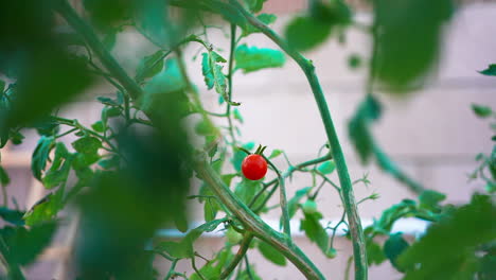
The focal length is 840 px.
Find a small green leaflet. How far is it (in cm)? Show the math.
Pixel: (215, 73)
Opposite edges: (207, 53), (232, 105)
Size in the image = sqrt((232 - 207)**2 + (105 - 53)**2) = 58 px
Actual size ~ 4.6 cm
Distance from the camera = focal length * actual size / size in the image = 840 * 4.6 / 58 = 66.6 cm
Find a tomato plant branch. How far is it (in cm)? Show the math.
Pixel: (230, 81)
Opposite edges: (232, 23), (232, 143)
Size in the image = 143 - 23 = 120 px
Actual size ~ 11.9 cm
Distance from the camera = focal length * actual size / size in the image = 840 * 11.9 / 120 = 83.3 cm
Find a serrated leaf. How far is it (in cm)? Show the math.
Pixel: (258, 58)
Opposite edges: (234, 56), (285, 59)
Size in the image = sqrt((285 - 234)**2 + (59 - 56)**2) = 51 px
Actual size ~ 5.7 cm
Distance from the camera = focal length * actual size / size in the image = 840 * 5.7 / 51 = 93.9 cm
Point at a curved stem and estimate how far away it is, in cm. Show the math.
Pixel: (282, 199)
Opposite edges: (265, 156), (290, 238)
Size in the image = sqrt((290 - 265)**2 + (238 - 156)**2) = 86 px
Actual size ~ 7.6 cm
Distance from the camera = focal length * actual size / size in the image = 840 * 7.6 / 86 = 74.2 cm
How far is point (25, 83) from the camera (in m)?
0.384
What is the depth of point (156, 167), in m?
0.394
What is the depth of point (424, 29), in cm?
38.0
